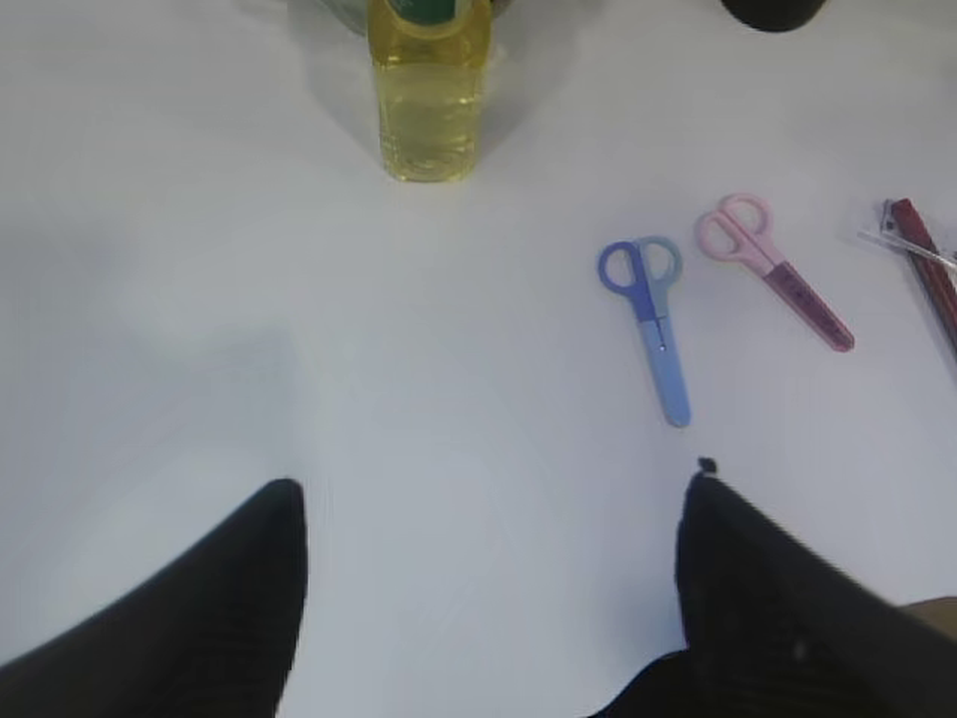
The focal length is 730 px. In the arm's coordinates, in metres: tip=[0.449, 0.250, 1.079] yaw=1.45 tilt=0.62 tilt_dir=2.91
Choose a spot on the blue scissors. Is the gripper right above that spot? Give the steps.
Blue scissors: pixel (646, 292)
Going straight down, the gripper lands at: (443, 527)
Offset right in the image ~ 0.124 m
Offset up in the image ~ 0.144 m
Image right, in the arm's axes = (cos(yaw), sin(yaw)) = (cos(1.45), sin(1.45)) = (0.121, 0.993)
Image up, in the arm's axes = (-sin(yaw), cos(yaw)) = (-0.993, 0.121)
Move = offset right * image right + offset up * image up = 0.124 * (0.121, 0.993) + 0.144 * (-0.993, 0.121) = (-0.128, 0.141) m
New position = tip + move = (0.449, 0.250) + (-0.128, 0.141) = (0.321, 0.391) m
Distance to move = sqrt((-0.128)**2 + 0.141**2) = 0.190 m
Lined up (within 0.02 m)? 0.190 >= 0.02, so no
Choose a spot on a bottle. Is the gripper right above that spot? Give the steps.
Bottle: pixel (426, 44)
Going straight down, the gripper lands at: (443, 527)
Offset right in the image ~ -0.016 m
Offset up in the image ~ 0.222 m
Image right, in the arm's axes = (cos(yaw), sin(yaw)) = (cos(1.45), sin(1.45)) = (0.121, 0.993)
Image up, in the arm's axes = (-sin(yaw), cos(yaw)) = (-0.993, 0.121)
Move = offset right * image right + offset up * image up = -0.016 * (0.121, 0.993) + 0.222 * (-0.993, 0.121) = (-0.222, 0.011) m
New position = tip + move = (0.449, 0.250) + (-0.222, 0.011) = (0.227, 0.261) m
Distance to move = sqrt((-0.222)**2 + 0.011**2) = 0.222 m
Lined up (within 0.02 m)? 0.222 >= 0.02, so no
